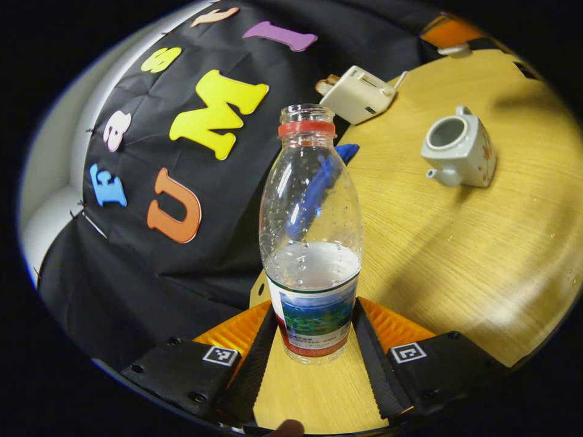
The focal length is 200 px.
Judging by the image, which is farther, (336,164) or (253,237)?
(253,237)

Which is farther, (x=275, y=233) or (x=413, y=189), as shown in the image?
(x=413, y=189)

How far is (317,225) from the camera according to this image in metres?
0.092

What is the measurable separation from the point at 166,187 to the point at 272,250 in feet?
2.573

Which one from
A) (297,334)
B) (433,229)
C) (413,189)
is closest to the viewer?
(297,334)

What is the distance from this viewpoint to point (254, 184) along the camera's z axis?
2.155 ft

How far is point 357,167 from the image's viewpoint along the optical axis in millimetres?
397

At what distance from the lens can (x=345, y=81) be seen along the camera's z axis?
0.340m

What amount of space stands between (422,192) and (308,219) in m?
0.183

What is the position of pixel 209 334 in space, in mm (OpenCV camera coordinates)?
(-51, 75, 87)

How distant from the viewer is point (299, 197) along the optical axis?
9.2 centimetres

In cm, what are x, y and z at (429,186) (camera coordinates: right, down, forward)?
(16.2, -4.5, 18.6)

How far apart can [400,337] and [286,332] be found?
0.075m

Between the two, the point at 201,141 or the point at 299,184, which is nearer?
the point at 299,184

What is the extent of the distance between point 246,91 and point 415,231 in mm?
705

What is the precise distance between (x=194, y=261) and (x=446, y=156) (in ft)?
2.951

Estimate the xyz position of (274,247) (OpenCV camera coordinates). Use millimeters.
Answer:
(-9, 17, 100)

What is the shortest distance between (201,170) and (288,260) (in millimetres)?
681

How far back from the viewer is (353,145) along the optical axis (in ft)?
1.474

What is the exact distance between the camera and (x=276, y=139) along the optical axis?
60.1 centimetres

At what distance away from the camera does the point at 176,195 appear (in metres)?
0.683

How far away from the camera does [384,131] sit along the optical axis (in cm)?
36.0

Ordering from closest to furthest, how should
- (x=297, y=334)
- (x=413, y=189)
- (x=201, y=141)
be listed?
(x=297, y=334), (x=413, y=189), (x=201, y=141)
